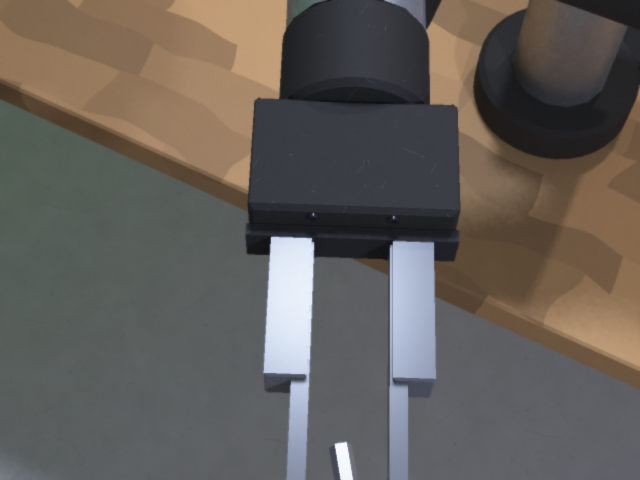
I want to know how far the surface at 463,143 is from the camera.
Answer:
86.9 cm.
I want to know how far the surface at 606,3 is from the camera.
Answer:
72.2 cm.
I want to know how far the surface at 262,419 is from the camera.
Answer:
142.3 cm.
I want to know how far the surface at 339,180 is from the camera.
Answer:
51.9 cm.
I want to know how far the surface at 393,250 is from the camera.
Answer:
51.8 cm.
